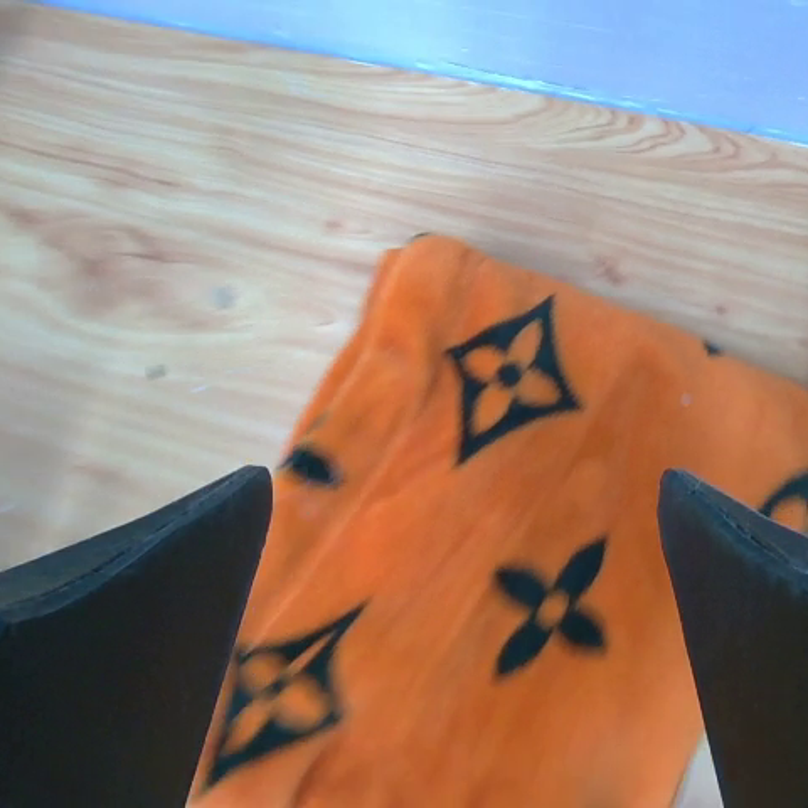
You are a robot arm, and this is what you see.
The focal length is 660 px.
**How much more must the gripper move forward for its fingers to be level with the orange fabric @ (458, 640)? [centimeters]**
0.7 centimeters

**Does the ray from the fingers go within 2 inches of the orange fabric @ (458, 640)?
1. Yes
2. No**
2

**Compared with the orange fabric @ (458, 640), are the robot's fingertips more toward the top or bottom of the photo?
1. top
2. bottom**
1

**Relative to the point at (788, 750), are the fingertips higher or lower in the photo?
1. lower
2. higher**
2

